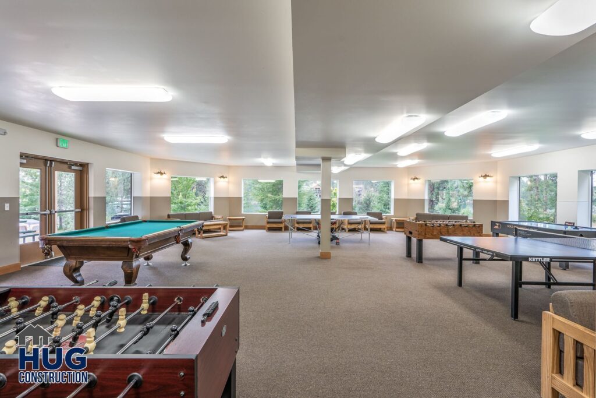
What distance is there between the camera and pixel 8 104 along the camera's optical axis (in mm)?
4047

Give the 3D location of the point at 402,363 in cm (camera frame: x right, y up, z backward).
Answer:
(88, -139, -235)

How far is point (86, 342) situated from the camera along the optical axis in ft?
3.73

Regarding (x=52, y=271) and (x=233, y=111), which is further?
(x=52, y=271)

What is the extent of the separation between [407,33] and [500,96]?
2350mm

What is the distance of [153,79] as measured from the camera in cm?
312

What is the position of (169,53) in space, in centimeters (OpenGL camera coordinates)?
(-118, 134, -257)

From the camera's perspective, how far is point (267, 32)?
2232 mm

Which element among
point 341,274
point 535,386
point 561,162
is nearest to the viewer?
point 535,386

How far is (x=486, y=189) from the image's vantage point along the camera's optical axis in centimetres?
987

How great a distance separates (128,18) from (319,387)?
3.07 meters

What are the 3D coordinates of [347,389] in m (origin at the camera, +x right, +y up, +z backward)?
(0.36, -1.39, -2.03)

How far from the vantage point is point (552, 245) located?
3795 millimetres

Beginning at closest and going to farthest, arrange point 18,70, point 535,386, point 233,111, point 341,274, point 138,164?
point 535,386 < point 18,70 < point 233,111 < point 341,274 < point 138,164

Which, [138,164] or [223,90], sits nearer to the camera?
[223,90]

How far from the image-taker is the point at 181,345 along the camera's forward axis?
1.08 metres

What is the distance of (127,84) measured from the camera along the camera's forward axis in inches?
128

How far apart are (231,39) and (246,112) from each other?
2.02 m

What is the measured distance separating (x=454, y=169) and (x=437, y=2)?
1042cm

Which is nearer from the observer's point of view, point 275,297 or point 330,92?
point 330,92

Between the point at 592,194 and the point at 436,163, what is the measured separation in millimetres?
4391

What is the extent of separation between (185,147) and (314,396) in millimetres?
6890

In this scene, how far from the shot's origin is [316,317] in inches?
127
